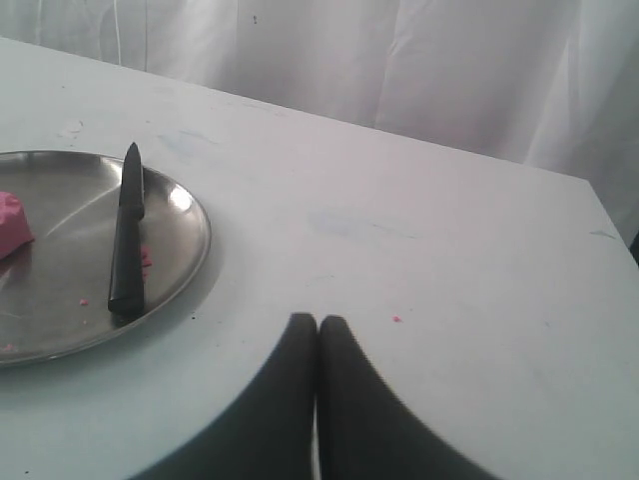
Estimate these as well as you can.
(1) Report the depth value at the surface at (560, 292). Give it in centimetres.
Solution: Estimated at 46.3 cm.
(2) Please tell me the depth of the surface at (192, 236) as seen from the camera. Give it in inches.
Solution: Roughly 16.4 in from the viewpoint.
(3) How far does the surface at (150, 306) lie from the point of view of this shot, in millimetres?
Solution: About 343 mm.
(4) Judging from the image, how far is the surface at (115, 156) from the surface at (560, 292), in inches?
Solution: roughly 18.4 in
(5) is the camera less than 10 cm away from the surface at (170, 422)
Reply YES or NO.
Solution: NO.
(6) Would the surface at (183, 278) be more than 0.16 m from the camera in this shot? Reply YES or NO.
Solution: YES.
